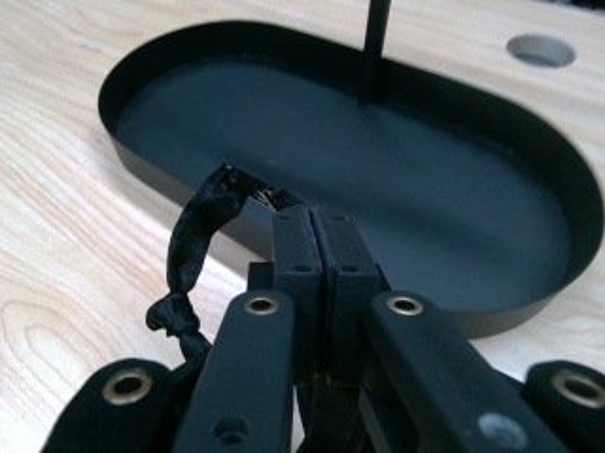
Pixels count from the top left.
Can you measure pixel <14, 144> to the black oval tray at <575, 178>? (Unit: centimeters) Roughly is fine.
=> 34 centimetres
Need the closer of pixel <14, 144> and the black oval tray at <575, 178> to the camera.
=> the black oval tray at <575, 178>
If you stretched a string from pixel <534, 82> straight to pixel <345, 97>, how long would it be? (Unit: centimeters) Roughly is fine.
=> 14 centimetres
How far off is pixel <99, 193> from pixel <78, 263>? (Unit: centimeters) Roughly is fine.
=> 5 centimetres
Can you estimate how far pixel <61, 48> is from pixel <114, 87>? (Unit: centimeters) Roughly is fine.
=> 13 centimetres
